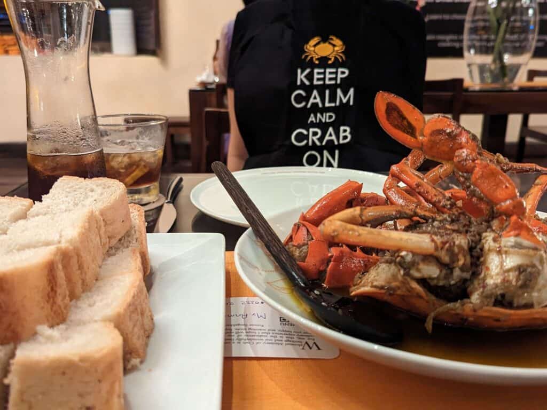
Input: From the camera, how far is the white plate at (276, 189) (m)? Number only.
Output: 0.77
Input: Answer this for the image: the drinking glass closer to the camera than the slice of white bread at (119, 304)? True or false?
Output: false
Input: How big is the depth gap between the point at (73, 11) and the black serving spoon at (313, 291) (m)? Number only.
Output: 0.12
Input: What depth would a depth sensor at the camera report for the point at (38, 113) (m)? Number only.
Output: 0.64
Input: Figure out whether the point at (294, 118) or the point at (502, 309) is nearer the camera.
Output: point at (502, 309)
